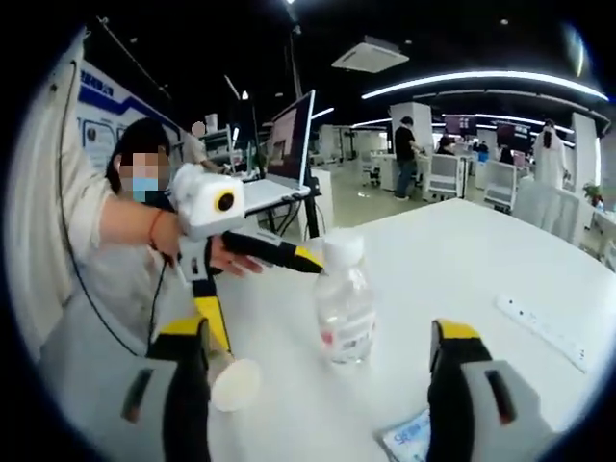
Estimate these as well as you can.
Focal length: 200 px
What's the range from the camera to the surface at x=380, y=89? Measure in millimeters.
3830 millimetres
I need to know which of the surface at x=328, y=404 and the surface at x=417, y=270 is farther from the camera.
the surface at x=417, y=270
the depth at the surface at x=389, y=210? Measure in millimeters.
2926 millimetres
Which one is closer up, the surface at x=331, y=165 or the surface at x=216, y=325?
the surface at x=216, y=325
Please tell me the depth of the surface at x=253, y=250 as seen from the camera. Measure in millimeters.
243 millimetres
